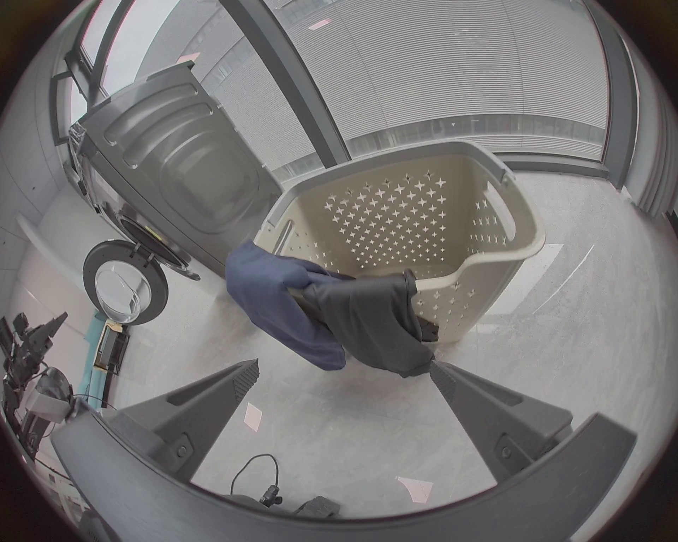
please estimate depth for point (279,189)
=> 62.2 cm
please estimate depth for point (485,368)
=> 31.0 cm
please estimate depth for point (473,395)
=> 5.8 cm
please estimate depth for point (452,260)
=> 44.2 cm
please estimate depth for point (411,233)
=> 42.3 cm
